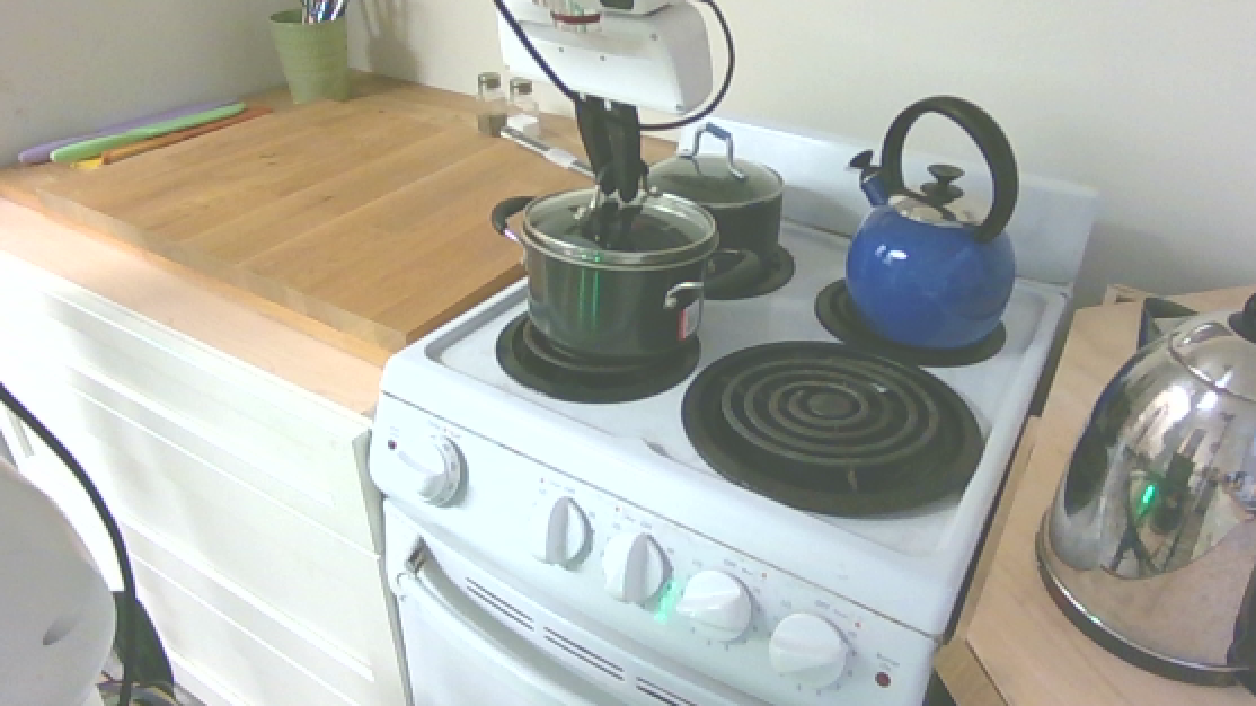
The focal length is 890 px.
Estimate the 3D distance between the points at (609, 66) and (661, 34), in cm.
7.1
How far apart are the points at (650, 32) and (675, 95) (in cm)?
4.9
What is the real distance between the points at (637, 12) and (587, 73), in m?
0.096
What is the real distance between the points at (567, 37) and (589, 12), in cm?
4.6
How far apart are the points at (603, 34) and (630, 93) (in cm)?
4.7
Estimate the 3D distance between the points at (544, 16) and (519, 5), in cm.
2.7
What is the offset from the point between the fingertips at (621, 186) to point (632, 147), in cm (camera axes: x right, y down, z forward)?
1.0, -2.8, -3.0
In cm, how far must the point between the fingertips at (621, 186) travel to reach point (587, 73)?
11.2
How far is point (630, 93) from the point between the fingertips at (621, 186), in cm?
11.3
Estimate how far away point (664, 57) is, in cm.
62.4
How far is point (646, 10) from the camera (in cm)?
60.4
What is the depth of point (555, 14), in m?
0.667
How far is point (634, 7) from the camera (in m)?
0.607
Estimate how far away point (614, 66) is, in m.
0.670
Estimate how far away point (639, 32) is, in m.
0.633
